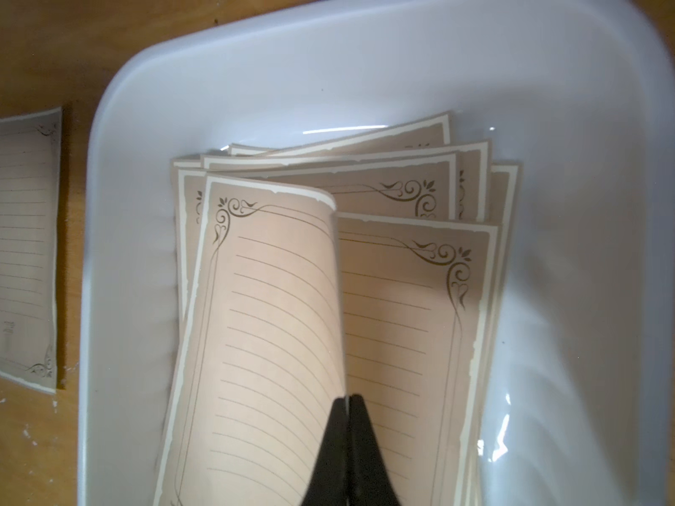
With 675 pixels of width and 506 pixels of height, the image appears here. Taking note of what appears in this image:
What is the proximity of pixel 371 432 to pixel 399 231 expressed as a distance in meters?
0.105

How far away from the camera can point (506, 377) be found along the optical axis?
0.480ft

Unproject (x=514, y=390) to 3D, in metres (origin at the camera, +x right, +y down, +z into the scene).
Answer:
(0.091, 0.065, 0.144)

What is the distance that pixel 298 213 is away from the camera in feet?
0.559

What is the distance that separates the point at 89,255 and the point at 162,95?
0.300 feet

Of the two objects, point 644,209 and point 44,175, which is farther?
point 44,175

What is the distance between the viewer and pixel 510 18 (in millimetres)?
98

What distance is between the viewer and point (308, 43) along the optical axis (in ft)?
0.424

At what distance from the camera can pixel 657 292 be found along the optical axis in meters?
0.081

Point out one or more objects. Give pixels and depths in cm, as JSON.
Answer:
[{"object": "lifted sheet", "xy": [266, 329], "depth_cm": 17.7}]

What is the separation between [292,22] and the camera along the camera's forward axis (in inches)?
4.80

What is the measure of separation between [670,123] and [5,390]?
0.528m

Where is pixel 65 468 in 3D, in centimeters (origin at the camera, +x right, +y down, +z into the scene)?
(-26.1, 19.3, 27.6)

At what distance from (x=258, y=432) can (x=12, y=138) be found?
37.7cm

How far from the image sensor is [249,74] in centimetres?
15.1

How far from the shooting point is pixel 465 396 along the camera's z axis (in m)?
0.153

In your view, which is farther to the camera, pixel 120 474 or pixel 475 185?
pixel 120 474

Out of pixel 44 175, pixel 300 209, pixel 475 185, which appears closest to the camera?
pixel 475 185
